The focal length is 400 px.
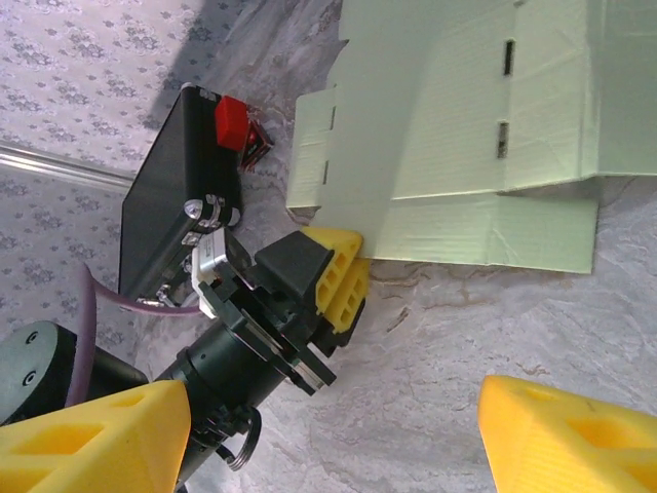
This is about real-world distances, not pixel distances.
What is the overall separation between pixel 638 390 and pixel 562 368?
0.095 feet

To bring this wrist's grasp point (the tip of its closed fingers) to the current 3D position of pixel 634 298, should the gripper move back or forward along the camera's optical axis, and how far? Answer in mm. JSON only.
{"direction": "forward", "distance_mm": 74}

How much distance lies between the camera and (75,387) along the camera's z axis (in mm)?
168

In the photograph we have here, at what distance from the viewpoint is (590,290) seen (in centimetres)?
18.1

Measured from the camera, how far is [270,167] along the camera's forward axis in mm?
435

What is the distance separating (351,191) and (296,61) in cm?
21.7

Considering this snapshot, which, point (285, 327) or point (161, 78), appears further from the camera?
point (161, 78)

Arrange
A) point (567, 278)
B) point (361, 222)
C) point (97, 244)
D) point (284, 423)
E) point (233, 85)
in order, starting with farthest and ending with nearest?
point (97, 244) > point (233, 85) > point (284, 423) > point (361, 222) > point (567, 278)

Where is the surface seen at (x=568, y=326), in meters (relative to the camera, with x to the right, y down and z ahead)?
(0.111, 0.037, 0.185)

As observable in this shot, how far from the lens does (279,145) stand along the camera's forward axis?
42.8 cm

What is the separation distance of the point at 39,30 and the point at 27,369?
643 millimetres

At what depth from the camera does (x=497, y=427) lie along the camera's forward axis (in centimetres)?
8.6

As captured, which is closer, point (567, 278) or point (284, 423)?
point (567, 278)

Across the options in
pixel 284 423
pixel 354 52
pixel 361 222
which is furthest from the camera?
pixel 284 423

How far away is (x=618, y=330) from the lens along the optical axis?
0.558 feet

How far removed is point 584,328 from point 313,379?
15.2cm

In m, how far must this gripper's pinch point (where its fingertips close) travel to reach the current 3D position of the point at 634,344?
0.14

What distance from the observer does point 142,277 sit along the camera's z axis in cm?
54.1

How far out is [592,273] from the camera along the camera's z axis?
18.1 cm

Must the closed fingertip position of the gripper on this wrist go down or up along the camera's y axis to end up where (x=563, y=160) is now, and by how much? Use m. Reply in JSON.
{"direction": "up", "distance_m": 0.074}

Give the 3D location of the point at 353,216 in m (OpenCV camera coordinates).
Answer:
(0.017, -0.022, 0.286)

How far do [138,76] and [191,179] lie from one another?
37.4 centimetres

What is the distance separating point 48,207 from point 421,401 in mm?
861

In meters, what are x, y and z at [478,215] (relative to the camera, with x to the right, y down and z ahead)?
(0.081, -0.017, 0.216)

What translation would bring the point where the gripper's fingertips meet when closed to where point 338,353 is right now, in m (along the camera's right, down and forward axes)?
(0.005, 0.046, 0.212)

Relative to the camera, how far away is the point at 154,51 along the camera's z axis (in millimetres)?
650
